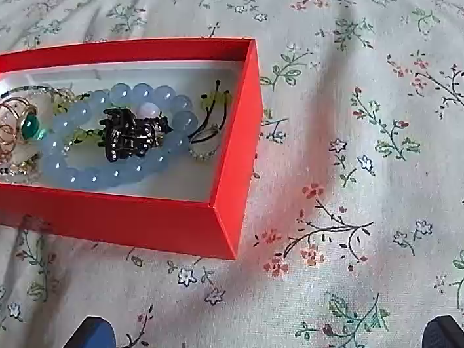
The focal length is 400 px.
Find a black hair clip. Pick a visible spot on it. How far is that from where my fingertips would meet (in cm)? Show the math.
Where the fingertips would meet: pixel (275, 321), depth ≈ 12.9 cm
Black hair clip: pixel (129, 134), depth ≈ 16.7 cm
Ahead = object depth - fingertip depth = 16.7 - 12.9 = 3.8 cm
Right of the fingertips ≈ -6.4 cm
Down from the fingertips ≈ -7.0 cm
Total distance = sqrt(ahead^2 + right^2 + down^2) = sqrt(3.8^2 + (-6.4)^2 + (-7.0)^2) = 10.2 cm
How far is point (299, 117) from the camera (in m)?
0.235
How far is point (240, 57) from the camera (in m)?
0.191
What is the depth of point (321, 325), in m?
0.181
